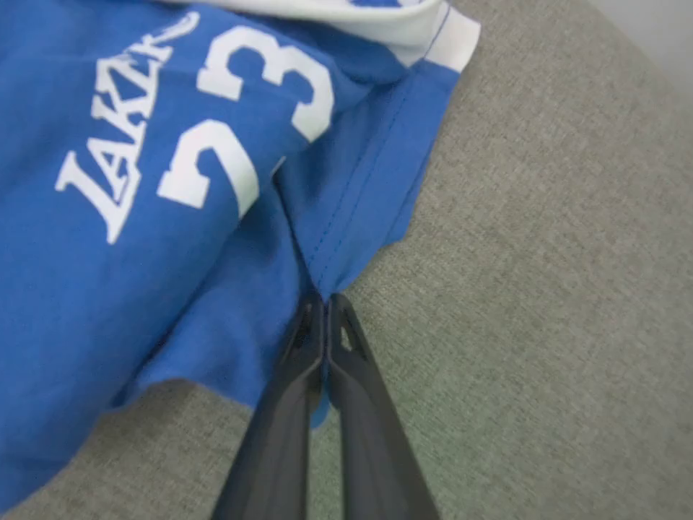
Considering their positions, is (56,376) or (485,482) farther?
(485,482)

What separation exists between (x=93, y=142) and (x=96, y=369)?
50mm

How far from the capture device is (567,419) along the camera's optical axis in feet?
0.428

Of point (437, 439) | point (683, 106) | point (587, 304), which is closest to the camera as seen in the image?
point (437, 439)

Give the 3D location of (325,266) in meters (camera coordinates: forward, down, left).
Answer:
(0.105, 0.002, 0.006)

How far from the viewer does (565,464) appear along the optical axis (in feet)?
0.422

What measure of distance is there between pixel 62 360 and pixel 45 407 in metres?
0.011

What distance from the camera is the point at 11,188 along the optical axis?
0.241 feet

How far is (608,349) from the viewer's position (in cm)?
13.9

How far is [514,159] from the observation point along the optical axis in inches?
5.41

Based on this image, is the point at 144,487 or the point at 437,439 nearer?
the point at 144,487

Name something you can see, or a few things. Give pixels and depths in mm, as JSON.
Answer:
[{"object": "stitched leg hem", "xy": [364, 210], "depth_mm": 111}]

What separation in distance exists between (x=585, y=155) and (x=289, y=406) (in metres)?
0.152

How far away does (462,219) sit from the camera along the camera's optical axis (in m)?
0.128

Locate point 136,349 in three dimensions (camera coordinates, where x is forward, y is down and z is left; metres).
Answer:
(0.080, 0.021, 0.049)

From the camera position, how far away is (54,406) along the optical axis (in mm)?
70

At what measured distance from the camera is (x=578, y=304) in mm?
137

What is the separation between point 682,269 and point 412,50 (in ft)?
0.485
